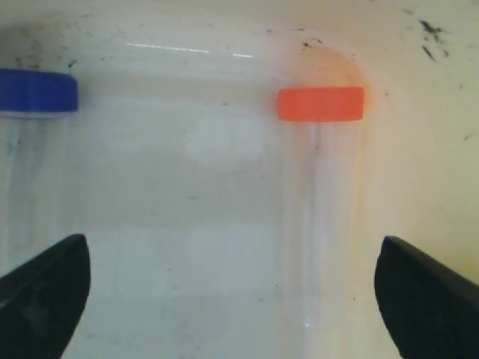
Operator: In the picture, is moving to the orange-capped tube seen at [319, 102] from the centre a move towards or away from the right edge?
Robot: Towards
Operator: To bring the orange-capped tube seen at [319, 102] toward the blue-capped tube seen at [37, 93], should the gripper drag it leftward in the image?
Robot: Yes
